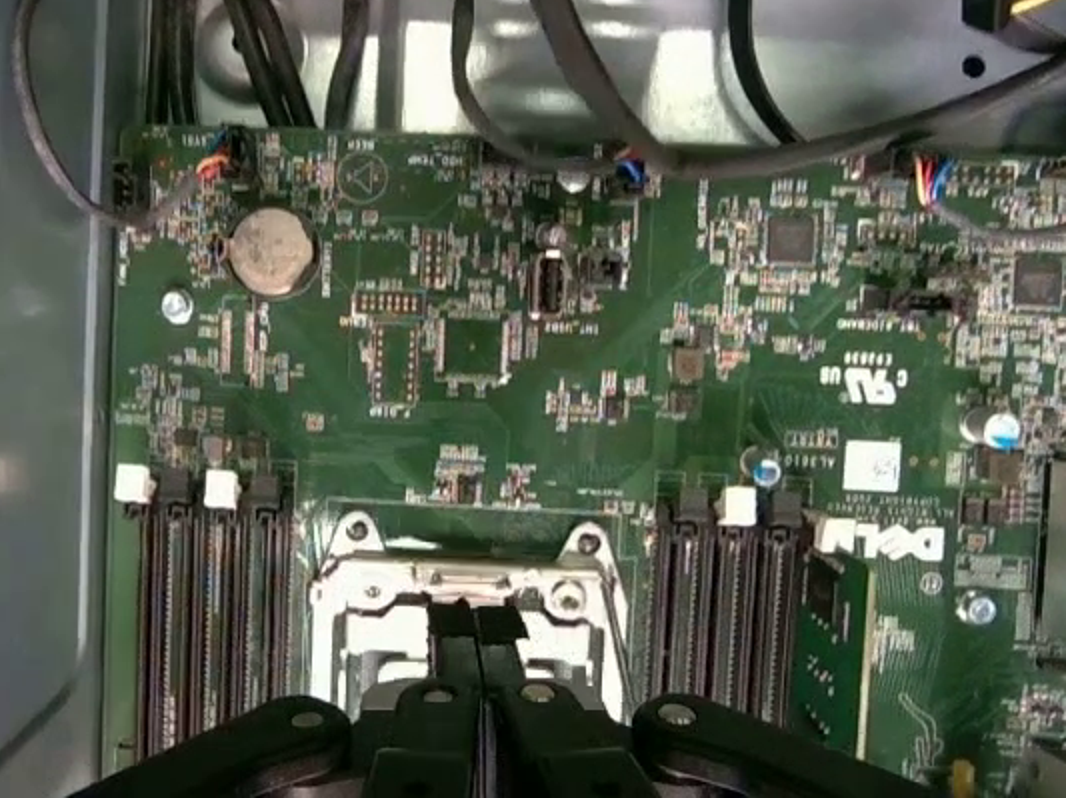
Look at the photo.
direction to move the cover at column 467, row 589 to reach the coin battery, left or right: left
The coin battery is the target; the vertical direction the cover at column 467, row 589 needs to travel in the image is up.
